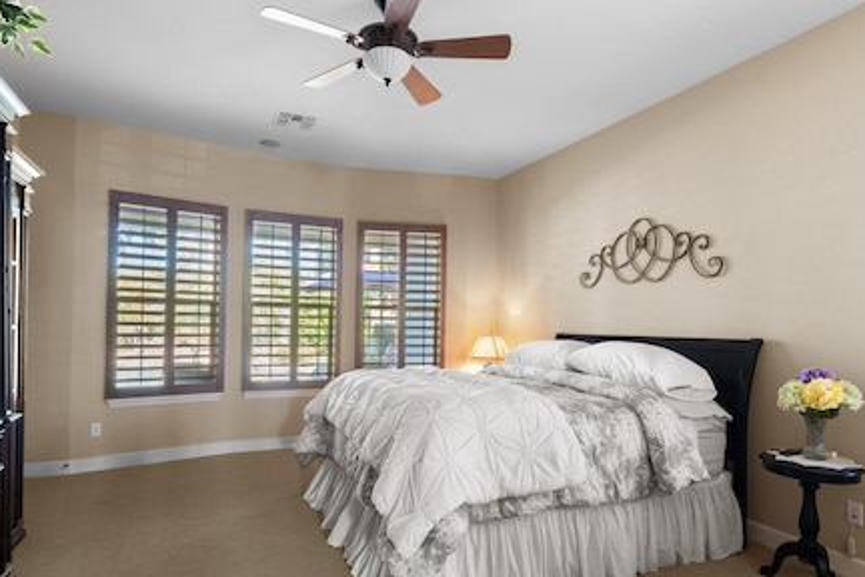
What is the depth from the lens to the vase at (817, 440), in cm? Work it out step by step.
Opposite edges: (816, 415), (816, 460)
Actual span across the view ≈ 22.4 cm
Apparent span = 460 - 415 = 45 px
Focal length ≈ 540 px
Depth = focal length · actual span / apparent span = 540 · 22.4 / 45 = 268.8 cm
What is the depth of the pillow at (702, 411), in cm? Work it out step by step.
Opposite edges: (667, 399), (730, 418)
Actual span across the view ≈ 39.3 cm
Apparent span = √((730 - 667)² + (418 - 399)²) = 66 px
Depth = focal length · actual span / apparent span = 540 · 39.3 / 66 = 321.5 cm
